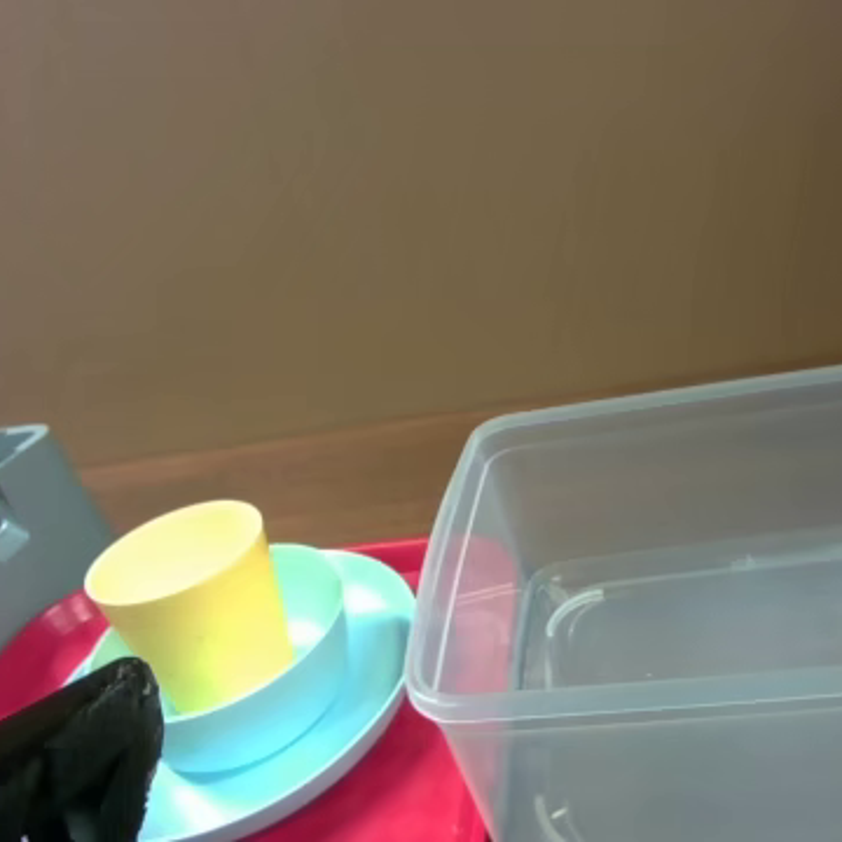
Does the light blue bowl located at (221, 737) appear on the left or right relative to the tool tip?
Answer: Left.
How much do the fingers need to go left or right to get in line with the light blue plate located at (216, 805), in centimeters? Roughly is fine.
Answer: 13 cm left.
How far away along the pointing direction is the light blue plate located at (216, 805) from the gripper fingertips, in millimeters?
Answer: 145 mm.
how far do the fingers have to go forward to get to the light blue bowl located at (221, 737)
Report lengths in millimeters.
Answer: 157 mm.
